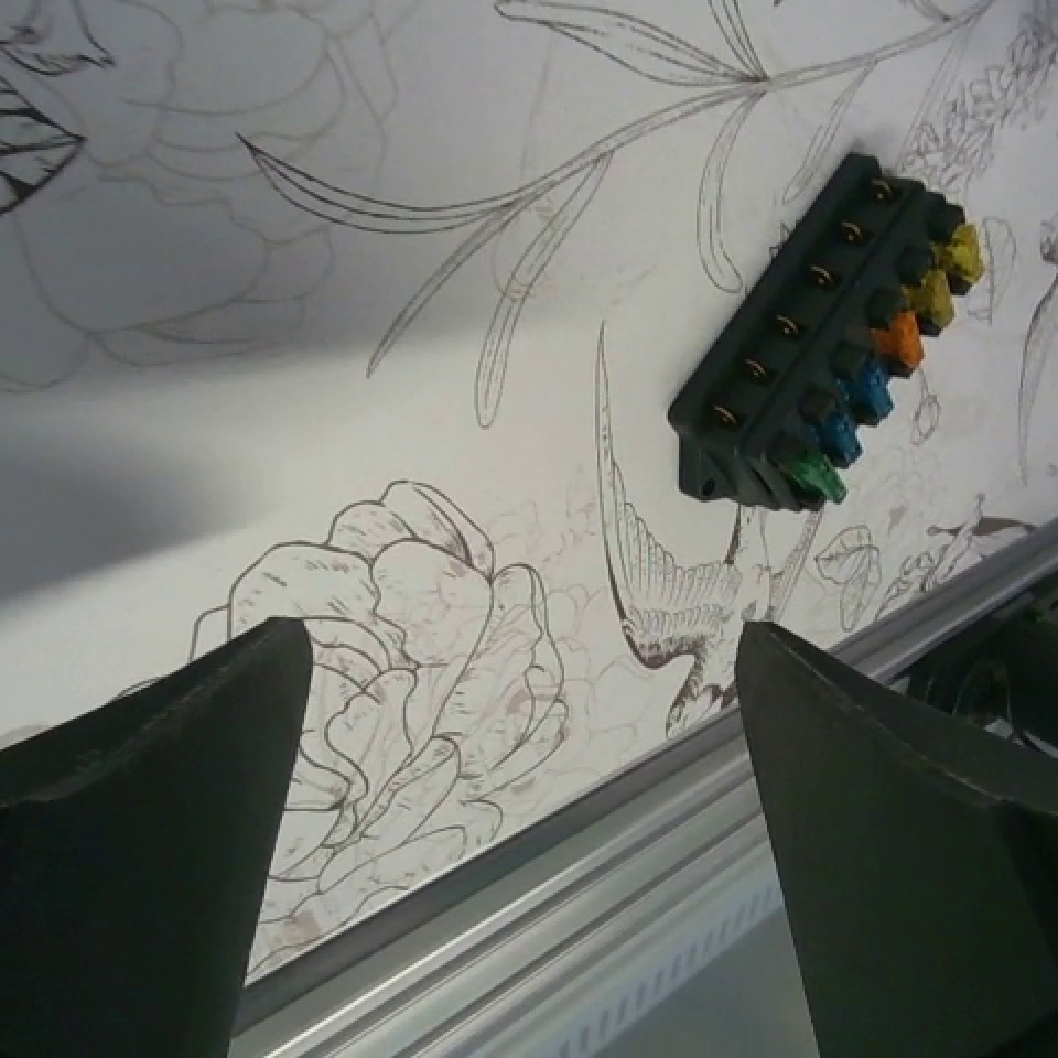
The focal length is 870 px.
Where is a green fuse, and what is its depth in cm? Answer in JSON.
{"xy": [810, 472], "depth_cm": 23.1}
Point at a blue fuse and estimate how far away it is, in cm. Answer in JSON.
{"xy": [869, 397], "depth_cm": 23.3}
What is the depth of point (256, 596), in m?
0.178
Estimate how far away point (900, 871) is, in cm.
8.3
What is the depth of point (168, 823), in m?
0.094
